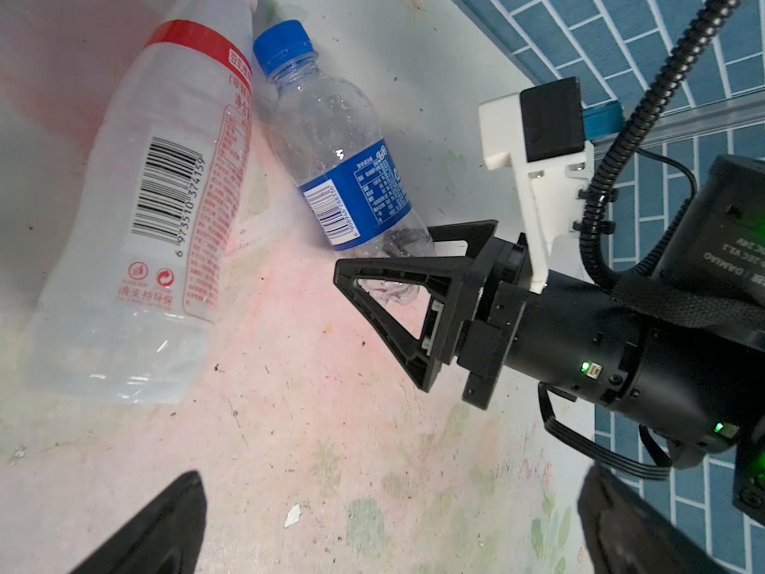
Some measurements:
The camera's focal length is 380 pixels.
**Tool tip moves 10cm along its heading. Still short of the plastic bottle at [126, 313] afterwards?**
No.

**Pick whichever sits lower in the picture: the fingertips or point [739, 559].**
Point [739, 559] is lower in the picture.

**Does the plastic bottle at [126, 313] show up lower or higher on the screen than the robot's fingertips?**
In the image, the plastic bottle at [126, 313] appears higher than the robot's fingertips.

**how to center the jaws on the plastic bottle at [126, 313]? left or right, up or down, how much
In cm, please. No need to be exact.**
It needs 9cm to the left and 2cm up.

